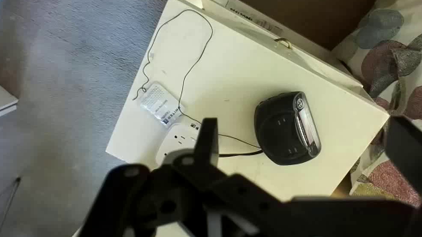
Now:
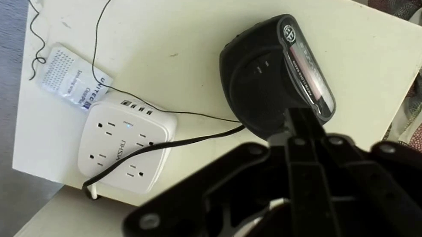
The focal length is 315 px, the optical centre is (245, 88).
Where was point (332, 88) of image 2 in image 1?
[320, 136]
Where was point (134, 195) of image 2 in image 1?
hidden
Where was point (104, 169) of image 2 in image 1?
hidden
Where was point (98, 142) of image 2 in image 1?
[172, 146]
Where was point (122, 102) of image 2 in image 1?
[191, 124]
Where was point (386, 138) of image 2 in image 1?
[354, 170]
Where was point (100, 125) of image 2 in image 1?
[175, 136]
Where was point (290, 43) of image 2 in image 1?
[299, 109]
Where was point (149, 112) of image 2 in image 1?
hidden
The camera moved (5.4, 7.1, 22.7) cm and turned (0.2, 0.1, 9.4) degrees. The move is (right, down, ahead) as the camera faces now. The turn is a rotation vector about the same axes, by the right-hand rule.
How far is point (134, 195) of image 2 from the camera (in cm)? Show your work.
Same point in image 1: hidden, so can't triangulate
Depth ≈ 44.3 cm
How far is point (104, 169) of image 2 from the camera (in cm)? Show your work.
Same point in image 1: hidden, so can't triangulate
Depth ≈ 38.1 cm
